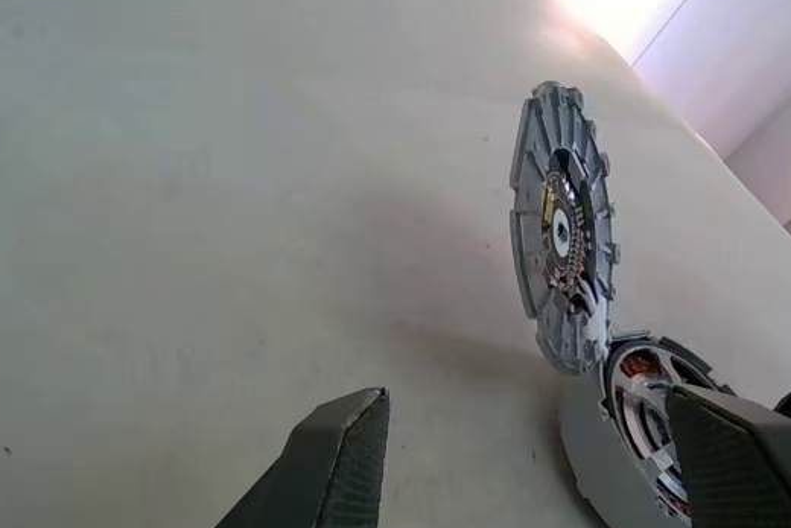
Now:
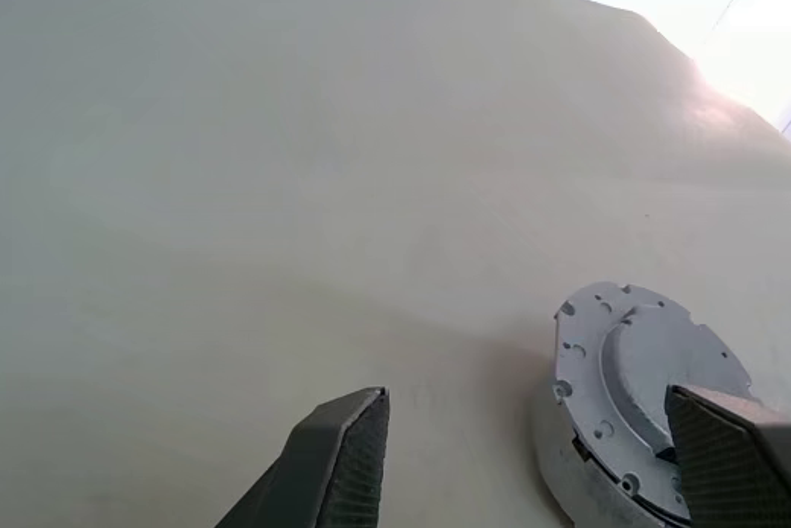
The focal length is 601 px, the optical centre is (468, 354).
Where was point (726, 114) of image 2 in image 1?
[578, 40]
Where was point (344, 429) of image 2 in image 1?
on the gripper
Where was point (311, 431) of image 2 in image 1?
on the gripper
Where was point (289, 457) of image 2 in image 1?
on the gripper
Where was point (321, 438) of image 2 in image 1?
on the gripper
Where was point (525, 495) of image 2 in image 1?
hidden
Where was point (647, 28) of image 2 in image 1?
out of view
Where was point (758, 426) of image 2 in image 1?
on the gripper
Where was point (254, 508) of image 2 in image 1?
on the gripper
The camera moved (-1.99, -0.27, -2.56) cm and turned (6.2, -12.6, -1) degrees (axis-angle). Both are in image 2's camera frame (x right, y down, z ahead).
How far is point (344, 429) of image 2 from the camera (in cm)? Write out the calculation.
In image 1: it moves with the camera, so can't triangulate
Estimated depth ≈ 7.8 cm
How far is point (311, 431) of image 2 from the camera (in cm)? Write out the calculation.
In image 1: it moves with the camera, so can't triangulate
Estimated depth ≈ 7.8 cm
